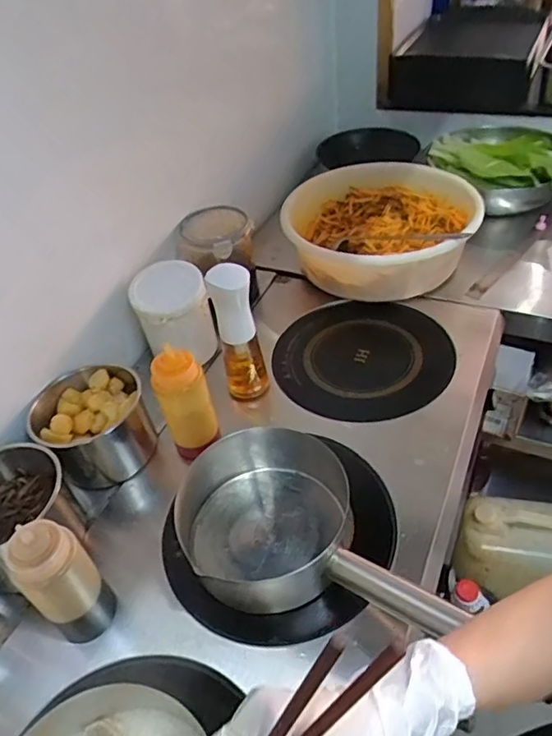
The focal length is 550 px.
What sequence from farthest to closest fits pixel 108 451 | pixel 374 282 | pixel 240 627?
pixel 374 282 > pixel 108 451 > pixel 240 627

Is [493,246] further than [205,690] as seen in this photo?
Yes

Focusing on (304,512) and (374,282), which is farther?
(374,282)

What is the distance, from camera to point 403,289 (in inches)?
38.92

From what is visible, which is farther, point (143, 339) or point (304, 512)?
point (143, 339)

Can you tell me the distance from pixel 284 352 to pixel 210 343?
13.1 cm

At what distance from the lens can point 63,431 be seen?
2.579 feet

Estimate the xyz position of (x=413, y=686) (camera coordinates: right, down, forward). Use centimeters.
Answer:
(8.8, 20.3, 35.1)

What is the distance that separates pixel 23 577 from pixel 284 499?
1.073 feet

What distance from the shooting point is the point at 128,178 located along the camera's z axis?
58.27 inches

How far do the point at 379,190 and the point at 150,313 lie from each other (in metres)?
0.62

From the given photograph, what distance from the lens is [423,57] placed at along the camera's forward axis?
1.28 m

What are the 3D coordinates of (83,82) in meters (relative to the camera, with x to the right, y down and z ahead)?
(-0.459, -0.680, 1.312)

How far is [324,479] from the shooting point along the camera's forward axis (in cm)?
73.9

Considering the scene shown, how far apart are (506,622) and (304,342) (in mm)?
683

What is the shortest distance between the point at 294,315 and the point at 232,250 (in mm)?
229

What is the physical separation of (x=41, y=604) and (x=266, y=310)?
2.399ft

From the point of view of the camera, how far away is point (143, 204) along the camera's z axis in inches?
59.39

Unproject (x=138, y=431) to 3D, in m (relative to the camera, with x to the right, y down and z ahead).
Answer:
(-0.204, 0.095, 0.818)

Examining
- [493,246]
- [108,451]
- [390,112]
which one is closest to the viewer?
[108,451]

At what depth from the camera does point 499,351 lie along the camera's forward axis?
0.98 meters

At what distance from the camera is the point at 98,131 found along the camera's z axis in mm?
1392

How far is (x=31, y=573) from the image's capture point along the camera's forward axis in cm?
53.3
